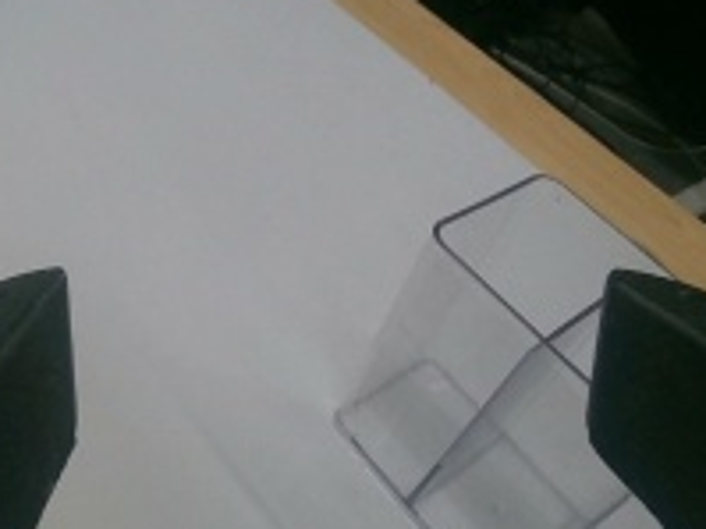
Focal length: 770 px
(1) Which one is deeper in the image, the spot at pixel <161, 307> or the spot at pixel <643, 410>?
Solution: The spot at pixel <161, 307> is more distant.
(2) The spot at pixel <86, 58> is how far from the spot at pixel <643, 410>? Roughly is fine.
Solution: About 37 cm, straight-line.
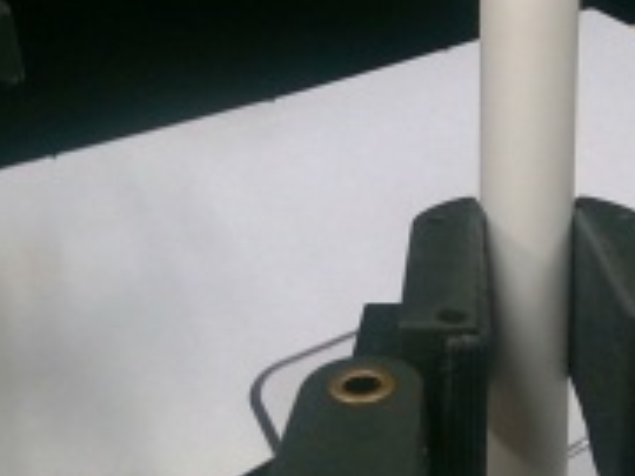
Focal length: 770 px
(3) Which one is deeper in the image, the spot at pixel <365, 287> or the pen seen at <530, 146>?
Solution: The spot at pixel <365, 287> is more distant.
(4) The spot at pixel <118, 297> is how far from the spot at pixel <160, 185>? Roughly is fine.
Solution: About 9 cm, straight-line.
